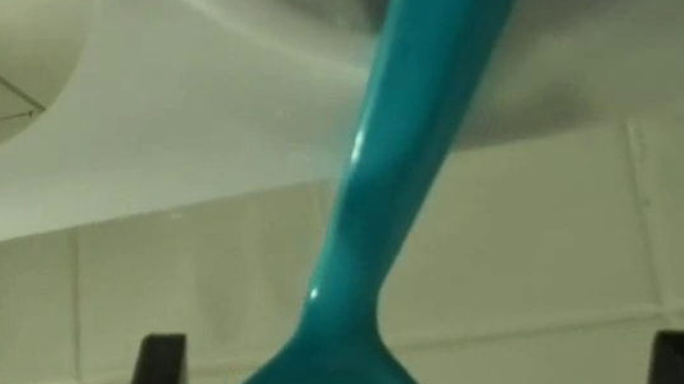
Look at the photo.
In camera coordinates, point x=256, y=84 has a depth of 0.170 meters.
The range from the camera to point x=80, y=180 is 0.174 meters.
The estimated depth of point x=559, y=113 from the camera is 0.162 meters.
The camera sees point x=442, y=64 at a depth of 0.132 meters.
